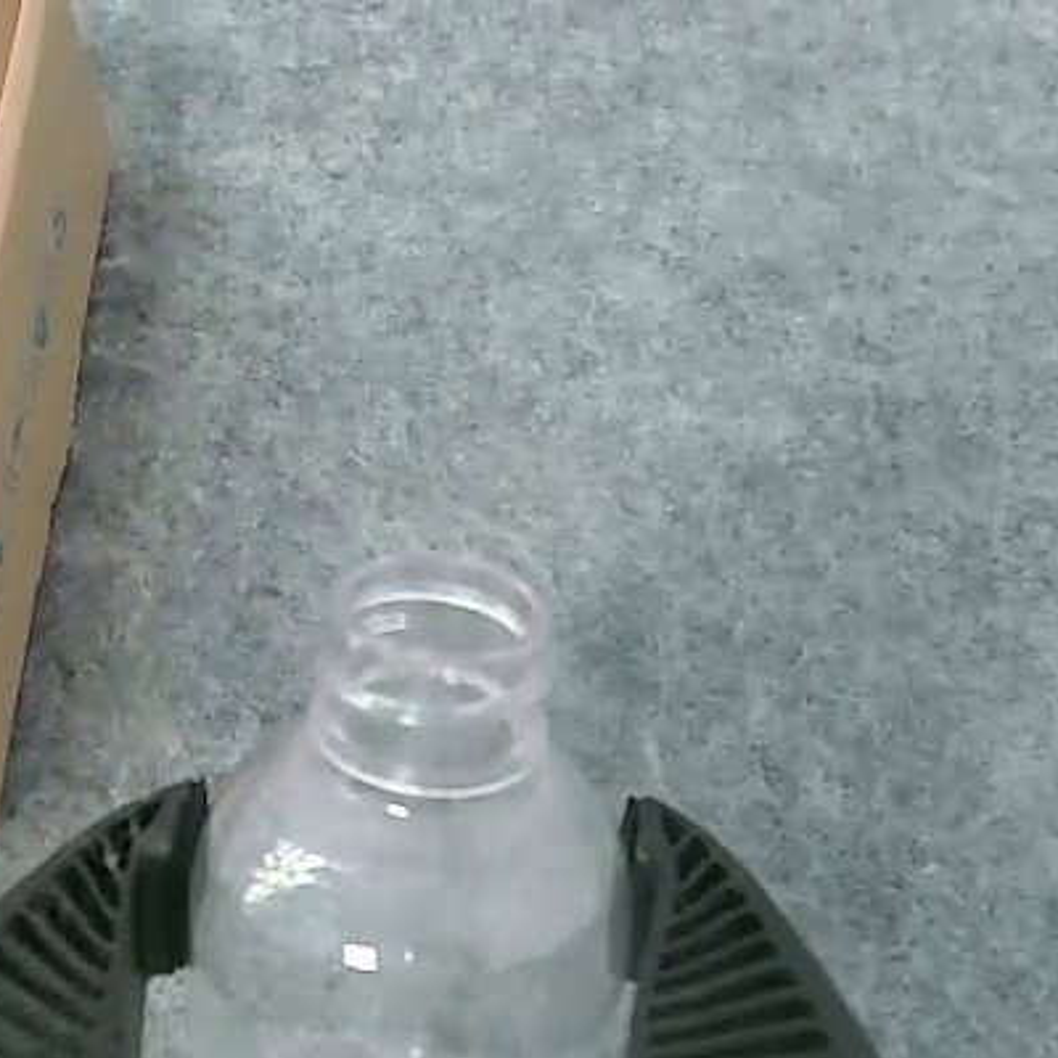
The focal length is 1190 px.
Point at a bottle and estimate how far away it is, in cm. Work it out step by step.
Position in the image: (408, 979)
Edge pixels: (198, 910), (618, 916)
Span in pixels = √((618 − 198)² + (916 − 910)²) = 420 px
Real span ≈ 4.4 cm
Distance from the camera = focal length × real span / span in pixels = 1190 × 4.4 / 420 = 12.5 cm
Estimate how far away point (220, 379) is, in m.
0.259
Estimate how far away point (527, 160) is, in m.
0.273
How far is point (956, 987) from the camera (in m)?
0.218
